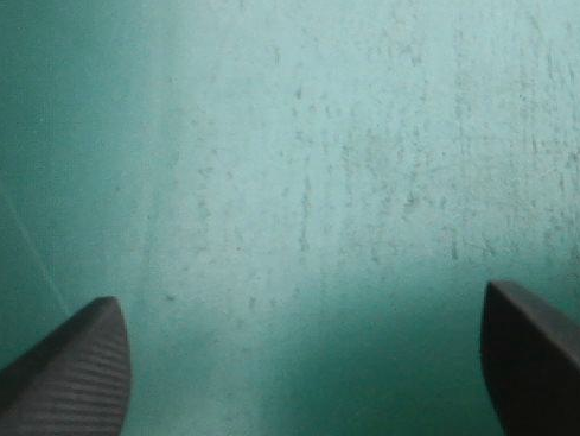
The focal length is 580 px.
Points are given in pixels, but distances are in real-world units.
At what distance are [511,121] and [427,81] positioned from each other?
0.183 ft

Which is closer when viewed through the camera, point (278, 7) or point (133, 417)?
point (133, 417)

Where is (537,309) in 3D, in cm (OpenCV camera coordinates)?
(4.3, 1.6, 10.3)

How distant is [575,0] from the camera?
36.0 cm

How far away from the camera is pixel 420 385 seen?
279 millimetres

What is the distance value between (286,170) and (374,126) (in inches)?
2.15

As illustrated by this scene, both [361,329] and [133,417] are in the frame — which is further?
[361,329]

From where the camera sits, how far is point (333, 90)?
291 millimetres

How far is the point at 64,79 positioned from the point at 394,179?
0.160m

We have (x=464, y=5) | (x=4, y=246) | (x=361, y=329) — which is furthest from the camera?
(x=464, y=5)

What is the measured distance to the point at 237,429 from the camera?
247mm

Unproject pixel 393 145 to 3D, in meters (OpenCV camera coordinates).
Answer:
(0.053, -0.037, 0.297)

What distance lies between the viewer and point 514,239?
1.023 feet

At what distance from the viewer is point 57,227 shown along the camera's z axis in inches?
9.32

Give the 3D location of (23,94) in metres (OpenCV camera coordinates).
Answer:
(-0.109, -0.051, 0.241)

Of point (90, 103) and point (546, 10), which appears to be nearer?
point (90, 103)

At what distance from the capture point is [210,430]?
0.244 m

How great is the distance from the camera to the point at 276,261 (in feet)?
0.870

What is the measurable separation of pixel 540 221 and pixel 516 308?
0.778 feet

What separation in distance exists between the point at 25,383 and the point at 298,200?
19.4 cm

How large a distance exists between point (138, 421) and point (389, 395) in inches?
4.35

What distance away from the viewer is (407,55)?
1.017 ft

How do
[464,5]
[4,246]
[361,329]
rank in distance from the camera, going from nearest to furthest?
1. [4,246]
2. [361,329]
3. [464,5]
